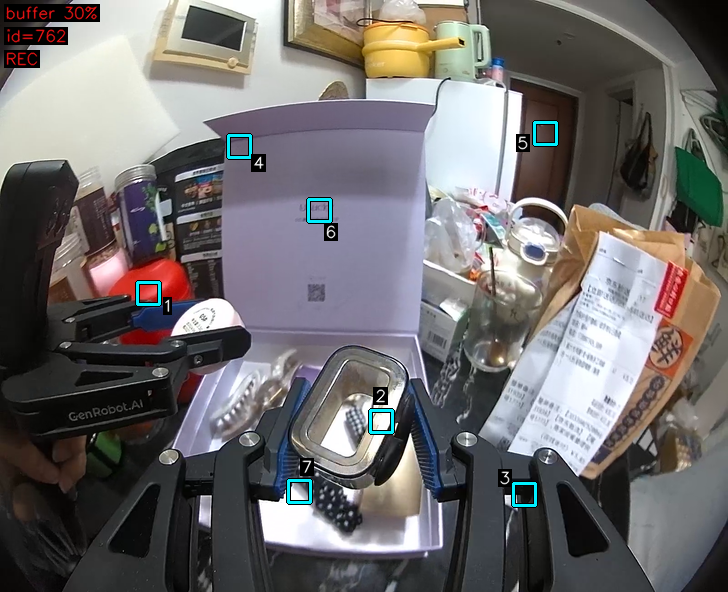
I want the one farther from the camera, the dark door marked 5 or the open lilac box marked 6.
The dark door.
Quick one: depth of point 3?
~6.1 cm.
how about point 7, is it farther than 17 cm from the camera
Yes.
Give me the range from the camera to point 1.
~21.0 cm.
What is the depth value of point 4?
~25.5 cm.
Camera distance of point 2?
~8.0 cm.
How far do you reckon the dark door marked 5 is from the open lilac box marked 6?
~375.0 cm.
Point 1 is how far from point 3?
~29.9 cm.
